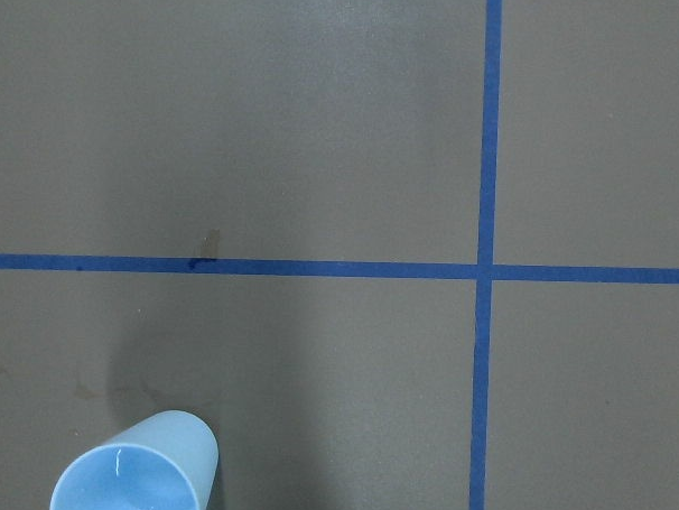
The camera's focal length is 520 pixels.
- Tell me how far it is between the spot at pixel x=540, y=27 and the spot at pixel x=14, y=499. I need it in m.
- About 0.47 meters apart.
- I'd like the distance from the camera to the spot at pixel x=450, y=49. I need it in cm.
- Its depth is about 33 centimeters.
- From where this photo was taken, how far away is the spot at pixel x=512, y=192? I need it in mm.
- Estimated at 333 millimeters.
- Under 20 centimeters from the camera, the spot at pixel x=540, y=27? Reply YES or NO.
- NO
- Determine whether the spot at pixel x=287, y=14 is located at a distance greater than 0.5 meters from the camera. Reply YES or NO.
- NO
